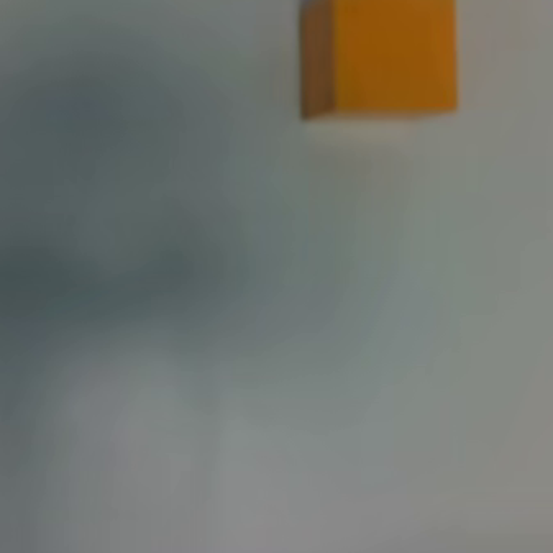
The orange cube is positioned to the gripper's right.
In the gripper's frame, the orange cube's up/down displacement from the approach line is 1.2 cm up.
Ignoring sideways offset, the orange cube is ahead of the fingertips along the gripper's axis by 20.6 cm.
